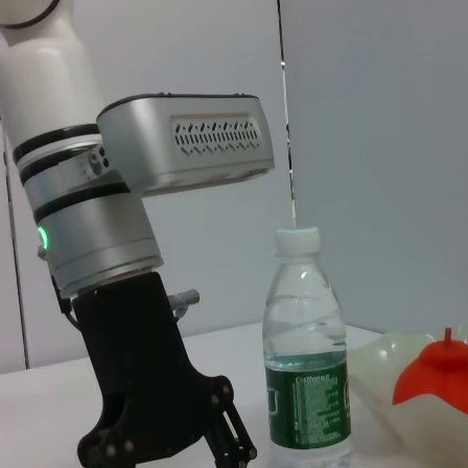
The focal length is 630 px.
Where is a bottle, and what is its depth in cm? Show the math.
Position in the image: (303, 325)
Edges: (265, 352), (346, 347)
Span in pixels = sqrt((346 - 265)^2 + (352 - 347)^2) = 81 px
Physical span ≈ 5.7 cm
Depth = focal length * physical span / span in pixels = 630 * 5.7 / 81 = 44.3 cm
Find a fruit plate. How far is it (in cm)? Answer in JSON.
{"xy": [444, 437], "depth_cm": 43.5}
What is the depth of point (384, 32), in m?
0.762
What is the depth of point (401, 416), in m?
0.445
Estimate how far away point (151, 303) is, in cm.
33.4
